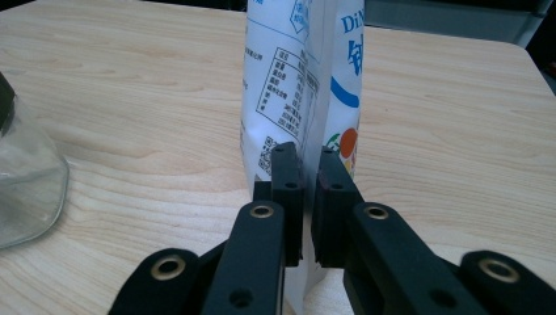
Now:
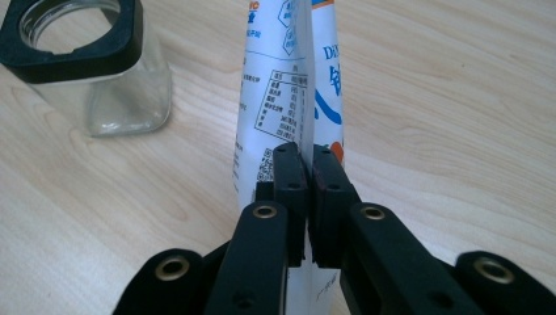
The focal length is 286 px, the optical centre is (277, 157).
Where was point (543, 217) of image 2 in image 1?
[527, 242]
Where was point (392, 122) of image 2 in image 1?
hidden
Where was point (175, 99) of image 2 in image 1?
[73, 196]
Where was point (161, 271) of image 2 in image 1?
on the gripper
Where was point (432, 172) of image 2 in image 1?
hidden
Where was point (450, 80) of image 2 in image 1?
[379, 124]
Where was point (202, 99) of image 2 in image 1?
[108, 189]
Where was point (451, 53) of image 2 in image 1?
[372, 101]
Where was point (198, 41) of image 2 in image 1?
[109, 132]
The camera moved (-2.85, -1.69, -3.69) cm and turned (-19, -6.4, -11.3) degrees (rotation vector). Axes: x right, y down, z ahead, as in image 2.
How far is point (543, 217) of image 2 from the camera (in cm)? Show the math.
Match in image 1: (527, 242)
Lens distortion: small
Without the rotation = (527, 242) rotated by (19, 6.4, 11.3) degrees = (554, 200)
Parallax in y = 200 − 217 = -17 px
Pixels from centre = 200 − 157 = 43 px
Depth = (focal length × move down − pixels from centre × move ahead) ÷ parallax = (286 × (-1.69) − 43 × (-3.69)) ÷ (-17) = (-483.34 − (-158.67)) ÷ (-17) = -324.67 ÷ (-17) = 19.1 cm
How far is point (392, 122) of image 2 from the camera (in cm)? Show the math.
Match in image 1: hidden, so can't triangulate
Depth ≈ 23.5 cm
